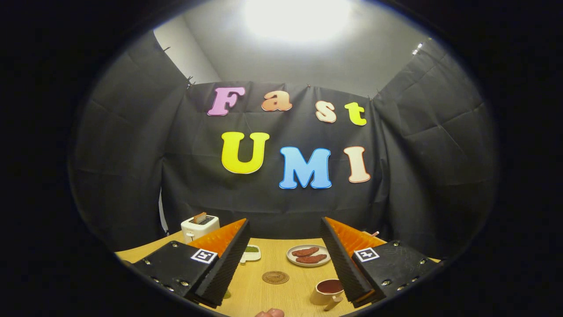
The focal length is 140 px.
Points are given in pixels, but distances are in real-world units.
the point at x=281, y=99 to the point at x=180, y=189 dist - 103.9 centimeters
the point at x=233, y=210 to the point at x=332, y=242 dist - 80.5 centimeters
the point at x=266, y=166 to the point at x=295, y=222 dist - 43.4 centimeters
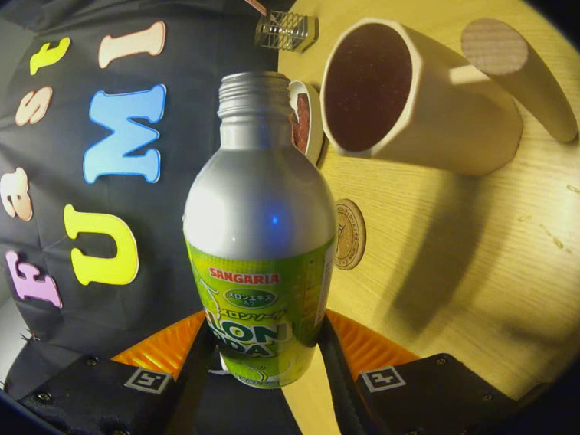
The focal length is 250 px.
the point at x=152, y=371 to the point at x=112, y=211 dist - 77.5 centimeters
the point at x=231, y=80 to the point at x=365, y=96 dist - 9.7 centimeters
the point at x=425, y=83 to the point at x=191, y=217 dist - 10.5 centimeters
